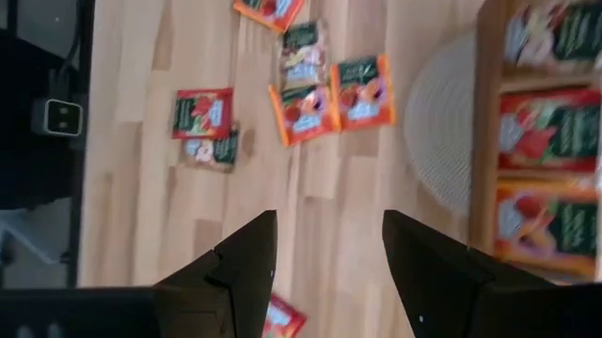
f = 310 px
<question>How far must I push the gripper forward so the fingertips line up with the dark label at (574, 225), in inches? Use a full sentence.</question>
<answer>The axial distance from the jaws to the dark label at (574, 225) is 4.2 in.</answer>
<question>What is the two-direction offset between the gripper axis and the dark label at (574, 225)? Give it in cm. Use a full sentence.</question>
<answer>It's 19.4 cm right and 6.6 cm down in the gripper's frame.</answer>
